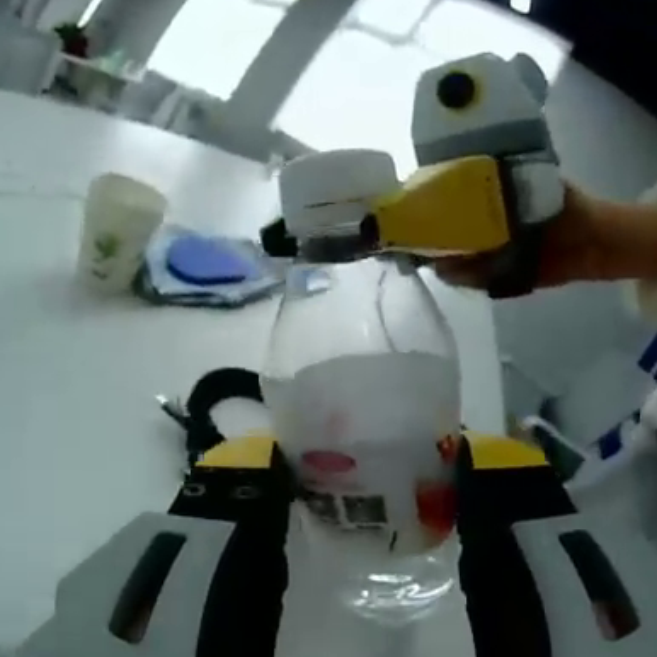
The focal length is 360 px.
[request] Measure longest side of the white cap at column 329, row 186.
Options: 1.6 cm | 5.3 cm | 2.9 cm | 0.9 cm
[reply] 2.9 cm
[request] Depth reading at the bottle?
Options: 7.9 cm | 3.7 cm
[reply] 7.9 cm
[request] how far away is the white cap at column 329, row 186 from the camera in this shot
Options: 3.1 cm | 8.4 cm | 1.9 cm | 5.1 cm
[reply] 8.4 cm
